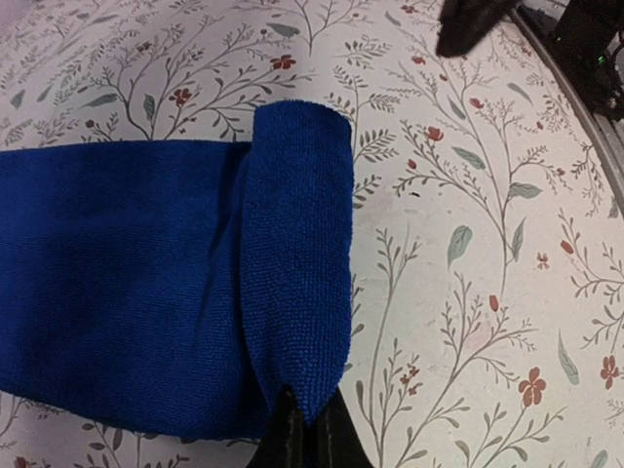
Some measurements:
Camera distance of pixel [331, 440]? 6.4 cm.
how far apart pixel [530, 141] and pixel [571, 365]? 15.0 cm.
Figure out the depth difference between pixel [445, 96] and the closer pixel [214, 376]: 9.6 cm.
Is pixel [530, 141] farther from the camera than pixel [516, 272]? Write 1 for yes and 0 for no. 1
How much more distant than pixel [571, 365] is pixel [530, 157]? 6.1 cm.
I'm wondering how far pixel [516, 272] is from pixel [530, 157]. 9.0 cm.
